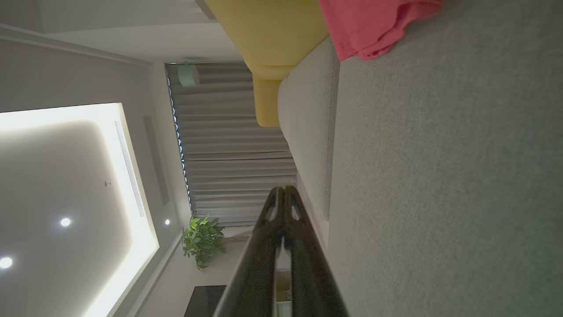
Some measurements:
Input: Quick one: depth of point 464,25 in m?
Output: 0.12 metres
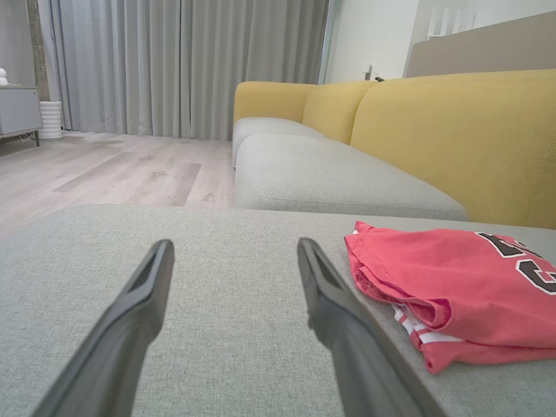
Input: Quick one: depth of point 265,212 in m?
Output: 0.50 metres
